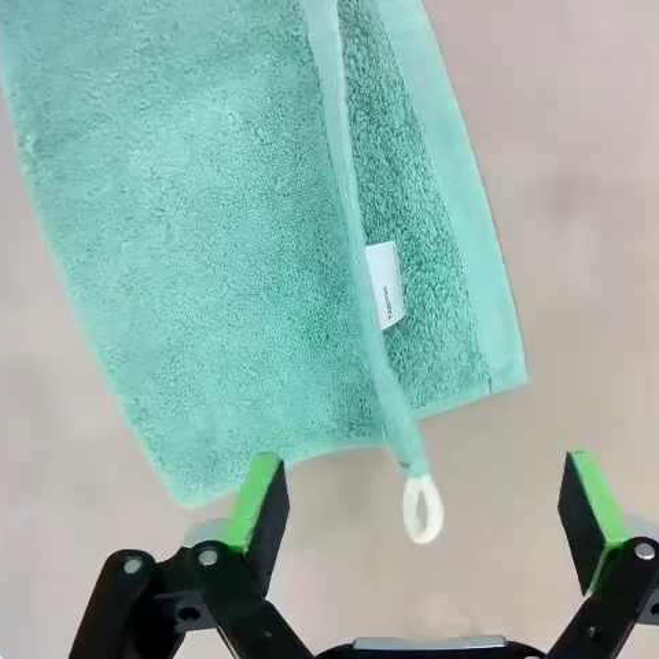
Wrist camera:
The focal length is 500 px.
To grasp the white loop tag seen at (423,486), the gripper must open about 2 centimeters.
